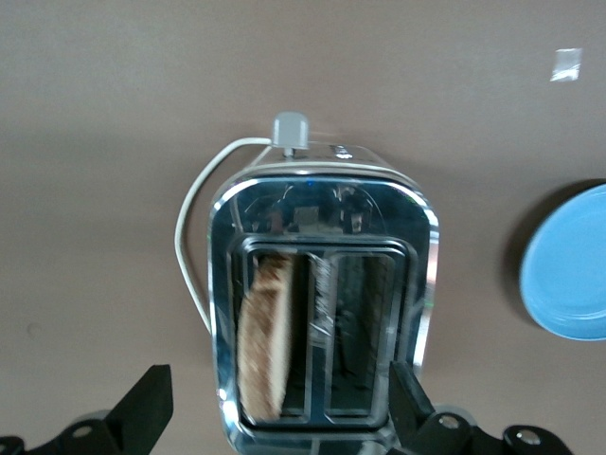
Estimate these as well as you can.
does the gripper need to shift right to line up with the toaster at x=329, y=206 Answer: yes
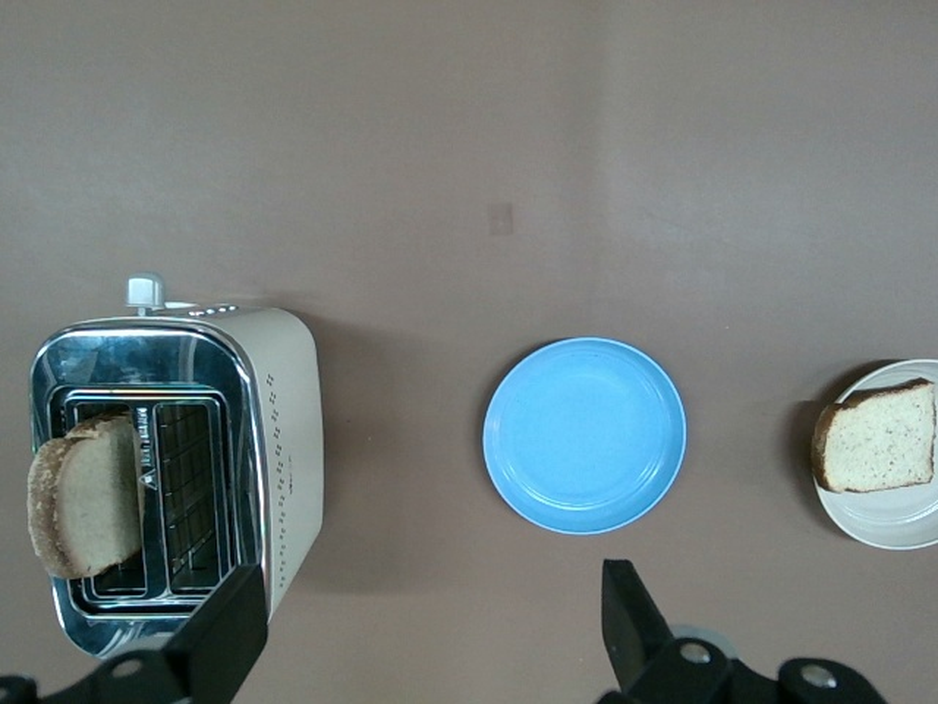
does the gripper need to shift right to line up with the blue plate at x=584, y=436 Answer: yes
